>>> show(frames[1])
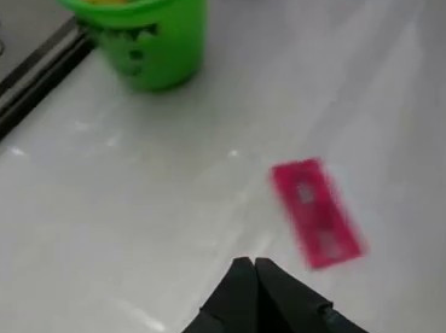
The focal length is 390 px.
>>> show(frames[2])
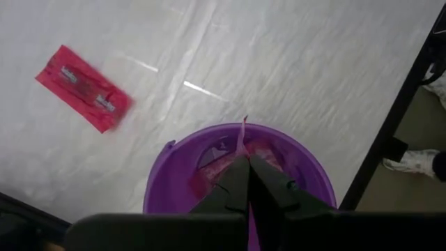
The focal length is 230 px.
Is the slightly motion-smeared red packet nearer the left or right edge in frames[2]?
left
